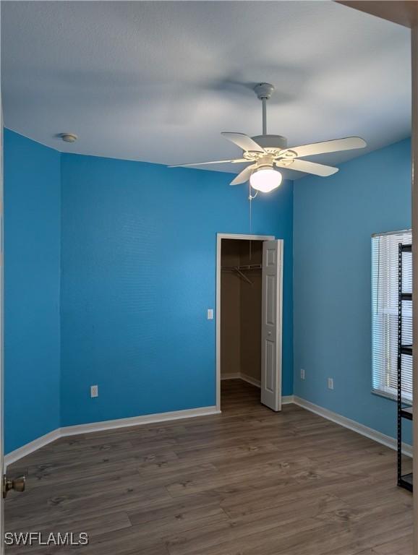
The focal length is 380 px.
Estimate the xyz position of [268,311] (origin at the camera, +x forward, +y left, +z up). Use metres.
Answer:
(4.77, -0.75, -0.42)

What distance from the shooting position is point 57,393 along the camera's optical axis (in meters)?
3.81

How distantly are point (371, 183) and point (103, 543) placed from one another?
3737 mm

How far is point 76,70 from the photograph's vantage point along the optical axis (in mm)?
2301

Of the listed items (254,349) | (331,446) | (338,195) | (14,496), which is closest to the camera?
(14,496)

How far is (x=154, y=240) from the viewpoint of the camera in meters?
4.26

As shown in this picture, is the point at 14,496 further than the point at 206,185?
No

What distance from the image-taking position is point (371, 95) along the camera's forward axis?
2.61 metres

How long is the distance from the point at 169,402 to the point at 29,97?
3257 millimetres

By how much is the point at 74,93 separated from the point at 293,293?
11.4ft

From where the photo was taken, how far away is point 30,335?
11.4 ft

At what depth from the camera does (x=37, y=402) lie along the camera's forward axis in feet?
11.7

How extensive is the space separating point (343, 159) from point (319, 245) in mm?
1021

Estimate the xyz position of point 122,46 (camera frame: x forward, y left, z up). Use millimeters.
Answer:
(2068, 471, 1258)

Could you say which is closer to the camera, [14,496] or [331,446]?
[14,496]

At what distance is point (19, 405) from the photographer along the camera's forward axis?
3.39m

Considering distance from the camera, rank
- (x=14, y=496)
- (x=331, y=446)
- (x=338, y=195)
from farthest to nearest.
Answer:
(x=338, y=195) → (x=331, y=446) → (x=14, y=496)

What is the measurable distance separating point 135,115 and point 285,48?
4.33 feet

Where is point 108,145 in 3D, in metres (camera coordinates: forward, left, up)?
(3.66, 0.97, 1.27)

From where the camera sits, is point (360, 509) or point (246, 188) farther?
point (246, 188)

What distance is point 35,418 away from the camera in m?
3.56

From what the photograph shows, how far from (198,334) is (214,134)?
2251 millimetres

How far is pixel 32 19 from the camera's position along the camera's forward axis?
1856 mm
